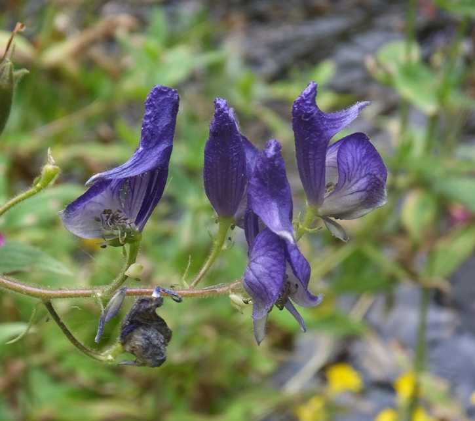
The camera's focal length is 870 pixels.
* **estimated depth of the purple flower cluster:** 15.6 centimeters
* **estimated depth of the purple petal @ (316, 139):** 15.3 centimeters
* **estimated depth of the brown withered pod @ (147, 331):** 14.8 centimeters
* **estimated depth of the green stem @ (215, 249):** 15.3 centimeters
